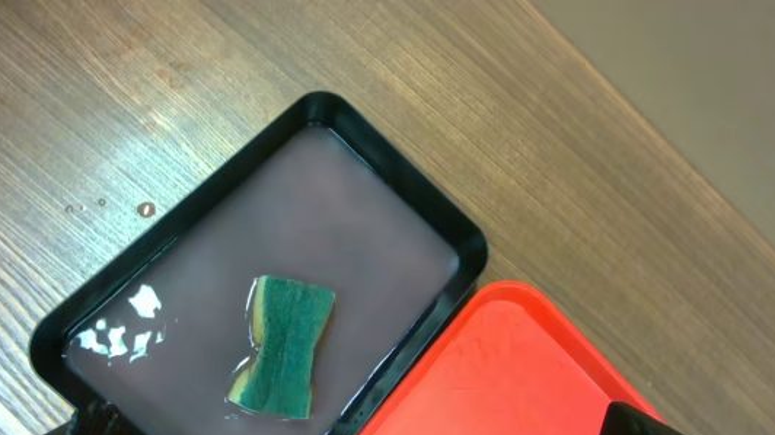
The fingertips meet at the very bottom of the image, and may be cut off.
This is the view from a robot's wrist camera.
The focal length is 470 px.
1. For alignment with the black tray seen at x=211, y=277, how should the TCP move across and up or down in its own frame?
Left by 4 inches and down by 3 inches.
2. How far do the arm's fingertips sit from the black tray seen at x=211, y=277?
10 inches.
